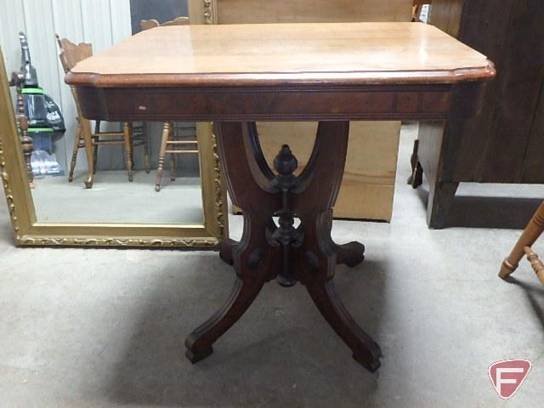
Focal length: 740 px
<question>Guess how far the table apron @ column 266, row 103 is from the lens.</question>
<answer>121.5 cm</answer>
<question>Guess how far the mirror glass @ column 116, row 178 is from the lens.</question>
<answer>211.8 cm</answer>
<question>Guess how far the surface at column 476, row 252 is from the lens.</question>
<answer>209.9 cm</answer>
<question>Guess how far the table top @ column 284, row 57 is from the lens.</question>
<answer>131.2 cm</answer>
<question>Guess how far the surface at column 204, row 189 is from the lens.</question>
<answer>206.6 cm</answer>
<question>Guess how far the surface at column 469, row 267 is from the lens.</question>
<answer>201.2 cm</answer>
